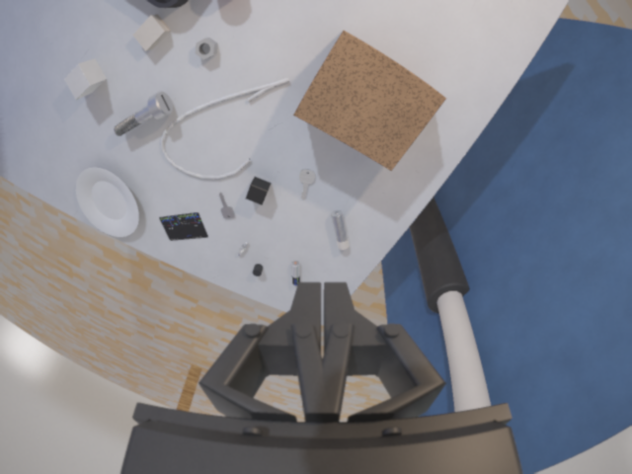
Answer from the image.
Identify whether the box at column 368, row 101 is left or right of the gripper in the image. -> right
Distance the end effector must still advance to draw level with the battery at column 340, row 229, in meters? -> Approx. 0.318 meters.
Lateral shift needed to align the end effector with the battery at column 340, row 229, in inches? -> 1.2 inches to the right, more or less.
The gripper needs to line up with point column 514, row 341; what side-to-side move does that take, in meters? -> Something like 0.294 meters to the right.
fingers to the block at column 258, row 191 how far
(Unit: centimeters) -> roughly 35.5 centimeters
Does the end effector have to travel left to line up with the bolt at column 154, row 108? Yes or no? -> Yes
